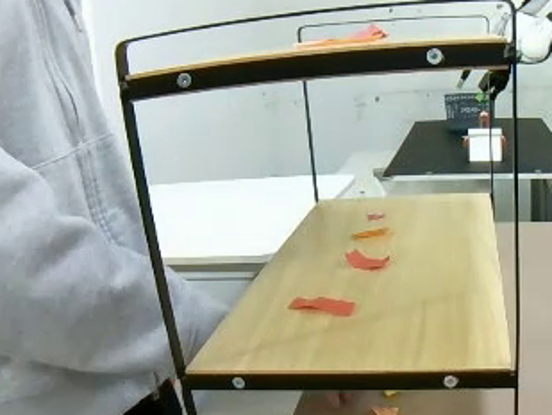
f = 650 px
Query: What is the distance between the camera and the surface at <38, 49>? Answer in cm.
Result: It's 54.7 cm away.
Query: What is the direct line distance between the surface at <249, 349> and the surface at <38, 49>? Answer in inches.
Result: Close to 13.3 in.
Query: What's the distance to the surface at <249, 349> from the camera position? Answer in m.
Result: Close to 0.406 m.
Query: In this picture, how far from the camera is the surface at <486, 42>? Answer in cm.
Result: 29.1 cm or so.
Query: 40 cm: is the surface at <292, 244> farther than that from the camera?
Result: Yes
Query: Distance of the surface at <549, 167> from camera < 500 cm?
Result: Yes
